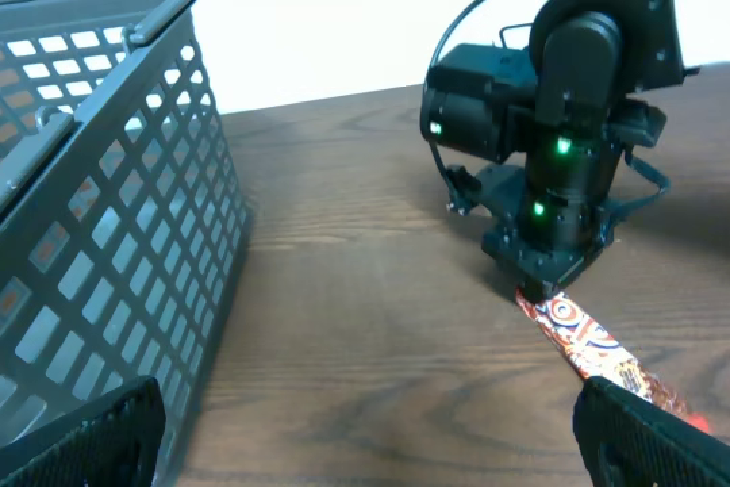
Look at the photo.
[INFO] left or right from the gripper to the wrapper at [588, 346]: right
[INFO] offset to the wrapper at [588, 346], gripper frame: right by 0.189 m, down by 0.170 m and forward by 0.225 m
